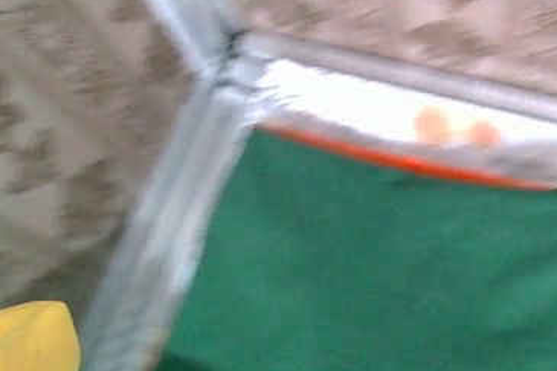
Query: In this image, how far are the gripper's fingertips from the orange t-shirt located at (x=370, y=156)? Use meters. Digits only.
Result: 0.344
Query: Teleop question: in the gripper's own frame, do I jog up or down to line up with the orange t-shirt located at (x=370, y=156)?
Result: down
